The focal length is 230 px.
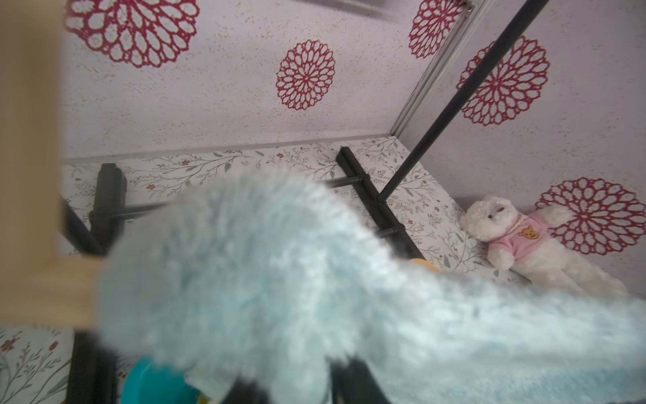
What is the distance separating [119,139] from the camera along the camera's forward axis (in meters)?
0.518

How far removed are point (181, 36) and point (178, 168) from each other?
242 mm

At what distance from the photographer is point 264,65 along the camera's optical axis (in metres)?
0.515

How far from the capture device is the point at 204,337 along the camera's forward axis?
74 mm

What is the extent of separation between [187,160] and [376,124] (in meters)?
0.589

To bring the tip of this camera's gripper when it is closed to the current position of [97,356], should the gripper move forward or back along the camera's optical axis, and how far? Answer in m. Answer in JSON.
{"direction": "forward", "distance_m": 0.172}

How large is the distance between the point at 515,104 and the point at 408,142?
0.310 meters

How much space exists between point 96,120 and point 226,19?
13.32 inches

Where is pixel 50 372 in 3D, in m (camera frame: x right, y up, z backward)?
(-0.310, -0.197, -0.273)

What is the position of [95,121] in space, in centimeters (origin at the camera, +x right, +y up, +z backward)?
(-44.9, 15.7, -47.9)

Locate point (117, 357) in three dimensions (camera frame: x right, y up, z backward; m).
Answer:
(-0.248, -0.193, -0.295)

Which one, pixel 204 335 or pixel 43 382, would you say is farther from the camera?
pixel 43 382

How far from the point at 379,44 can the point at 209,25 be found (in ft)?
1.316

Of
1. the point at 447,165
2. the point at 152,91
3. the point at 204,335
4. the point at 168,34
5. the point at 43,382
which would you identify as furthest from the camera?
the point at 447,165

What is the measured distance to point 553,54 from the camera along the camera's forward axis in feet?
1.797

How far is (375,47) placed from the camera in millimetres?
575

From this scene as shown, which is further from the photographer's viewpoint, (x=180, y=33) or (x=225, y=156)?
(x=225, y=156)

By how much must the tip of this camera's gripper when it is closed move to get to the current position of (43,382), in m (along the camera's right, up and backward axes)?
(-0.312, -0.153, -0.171)

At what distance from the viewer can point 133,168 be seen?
47.4 cm

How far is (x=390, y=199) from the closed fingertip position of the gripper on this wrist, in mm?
577

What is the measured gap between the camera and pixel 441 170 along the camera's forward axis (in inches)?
32.01

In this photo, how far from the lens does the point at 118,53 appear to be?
0.413 meters

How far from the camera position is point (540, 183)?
1.942 feet

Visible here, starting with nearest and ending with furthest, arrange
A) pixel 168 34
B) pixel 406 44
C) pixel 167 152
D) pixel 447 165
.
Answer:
pixel 168 34
pixel 167 152
pixel 406 44
pixel 447 165

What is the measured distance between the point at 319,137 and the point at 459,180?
0.503 metres

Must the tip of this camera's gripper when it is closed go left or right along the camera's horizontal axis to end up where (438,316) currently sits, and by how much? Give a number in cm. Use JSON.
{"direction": "right", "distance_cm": 4.8}

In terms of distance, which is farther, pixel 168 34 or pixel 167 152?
pixel 167 152
